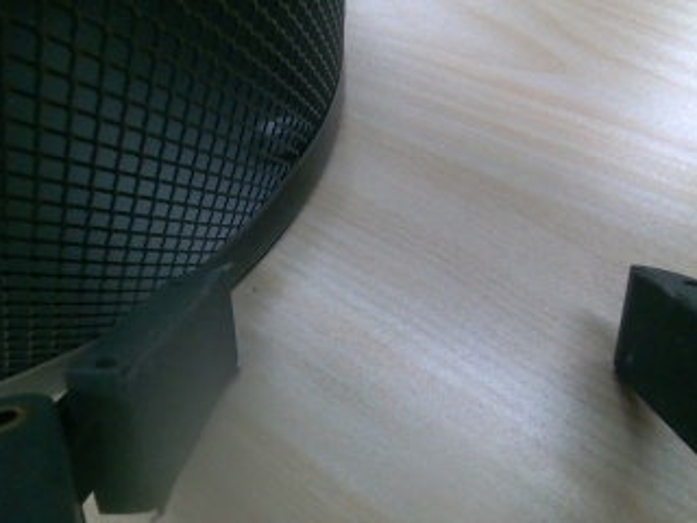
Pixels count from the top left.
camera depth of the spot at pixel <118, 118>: 2.9 inches
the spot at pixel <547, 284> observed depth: 4.4 inches
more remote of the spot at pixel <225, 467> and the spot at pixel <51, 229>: the spot at pixel <225, 467>
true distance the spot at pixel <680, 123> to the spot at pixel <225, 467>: 6.0 inches
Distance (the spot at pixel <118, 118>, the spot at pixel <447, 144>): 3.5 inches
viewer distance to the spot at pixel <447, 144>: 5.3 inches
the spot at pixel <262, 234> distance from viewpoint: 4.6 inches
